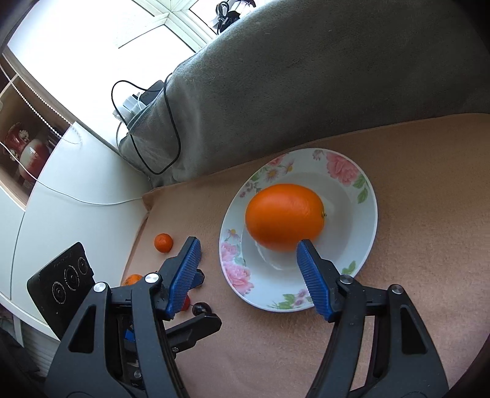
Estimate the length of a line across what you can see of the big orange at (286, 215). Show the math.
Physical size: about 7.2 cm
Opposite edges: (249, 234), (320, 198)
Size in the image = sqrt((320 - 249)^2 + (234 - 198)^2) = 80 px
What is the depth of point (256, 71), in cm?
16.1
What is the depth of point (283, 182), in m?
0.233
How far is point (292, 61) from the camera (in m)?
0.142
